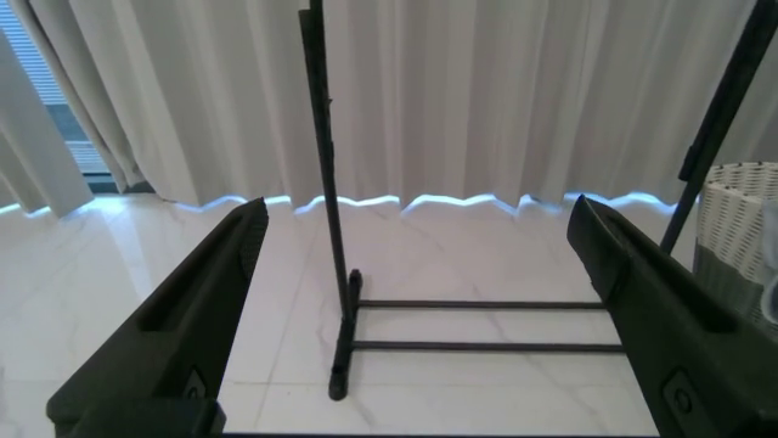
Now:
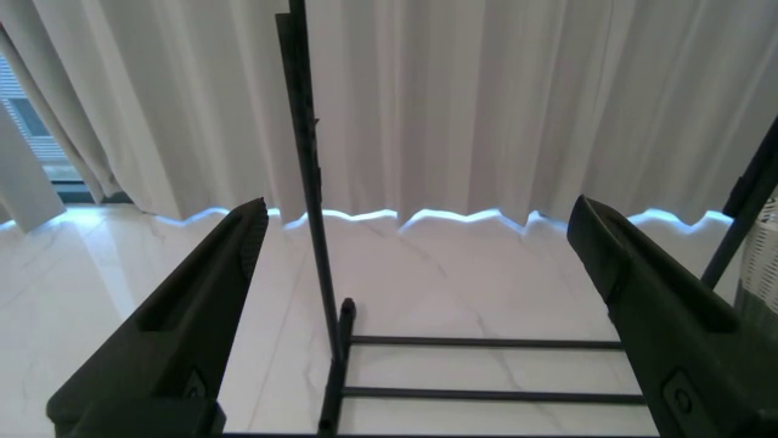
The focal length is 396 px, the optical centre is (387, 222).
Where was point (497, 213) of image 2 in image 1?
[492, 197]
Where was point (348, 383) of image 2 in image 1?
[356, 338]
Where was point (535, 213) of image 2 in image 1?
[526, 197]
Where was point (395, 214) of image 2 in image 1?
[397, 199]
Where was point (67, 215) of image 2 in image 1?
[94, 204]
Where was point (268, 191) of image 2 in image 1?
[279, 181]
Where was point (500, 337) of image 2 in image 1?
[492, 301]
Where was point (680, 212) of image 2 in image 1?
[660, 194]
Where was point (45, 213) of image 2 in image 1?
[76, 201]
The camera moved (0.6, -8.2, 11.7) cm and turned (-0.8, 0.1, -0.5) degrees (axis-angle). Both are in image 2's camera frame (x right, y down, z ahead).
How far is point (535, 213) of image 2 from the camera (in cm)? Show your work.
In image 1: (526, 197)
Lens distortion: small
Corrected for the turn = (526, 197) rotated by (0.8, -0.1, 0.5) degrees = (526, 193)
Disparity in y = 193 − 213 = -20 px
Pixels from centre = 193 − 222 = -29 px
Depth = (focal length × move down − pixels from centre × move ahead) / disparity = (396 × (-8.2) − (-29) × 11.7) / (-20) = (-3247.2 − (-339.3)) / (-20) = -2907.9 / (-20) = 145.4 cm
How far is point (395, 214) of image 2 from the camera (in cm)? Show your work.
In image 1: (397, 199)
Lens distortion: small
Corrected for the turn = (397, 199) rotated by (0.8, -0.1, 0.5) degrees = (397, 194)
Disparity in y = 194 − 214 = -20 px
Pixels from centre = 194 − 222 = -28 px
Depth = (focal length × move down − pixels from centre × move ahead) / disparity = (396 × (-8.2) − (-28) × 11.7) / (-20) = (-3247.2 − (-327.6)) / (-20) = -2919.6 / (-20) = 146.0 cm
